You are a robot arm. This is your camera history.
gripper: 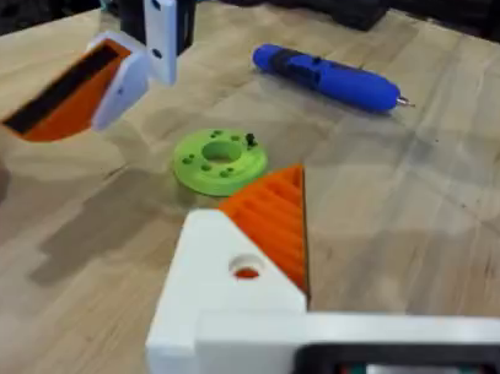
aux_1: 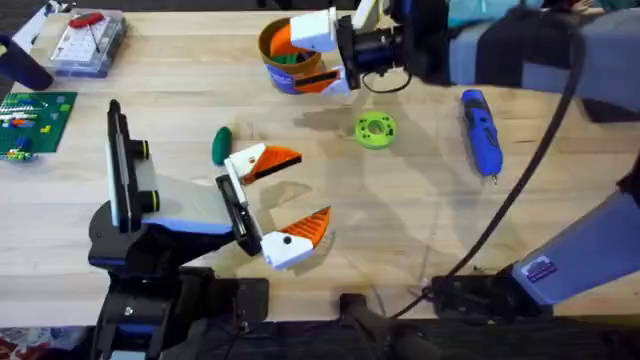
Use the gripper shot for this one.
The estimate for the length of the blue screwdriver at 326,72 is 8.8 inches.
